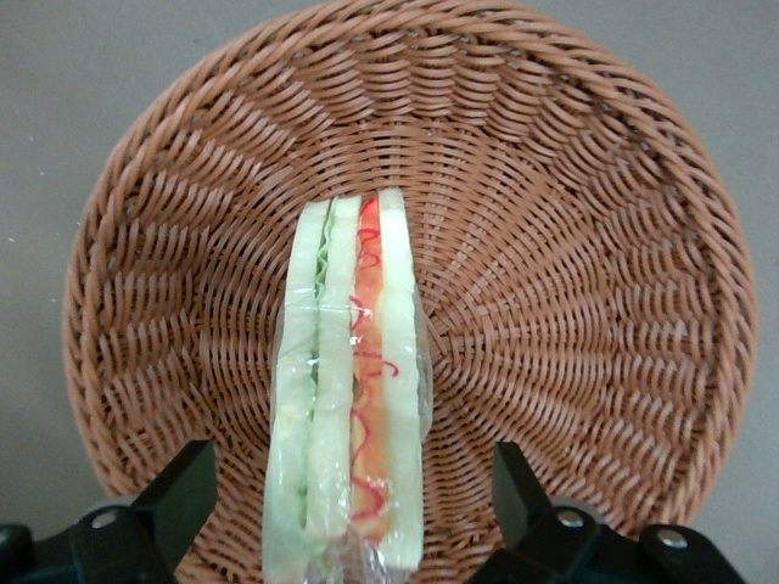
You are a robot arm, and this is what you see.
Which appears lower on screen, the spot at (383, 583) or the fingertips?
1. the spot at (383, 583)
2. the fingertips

1

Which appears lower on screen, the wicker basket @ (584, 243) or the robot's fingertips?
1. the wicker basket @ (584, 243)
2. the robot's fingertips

2

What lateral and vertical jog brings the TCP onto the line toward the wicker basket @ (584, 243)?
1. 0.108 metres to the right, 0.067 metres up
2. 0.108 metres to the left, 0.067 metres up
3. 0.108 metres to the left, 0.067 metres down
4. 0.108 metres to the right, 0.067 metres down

1

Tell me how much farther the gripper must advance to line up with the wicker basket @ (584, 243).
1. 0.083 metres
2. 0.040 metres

1

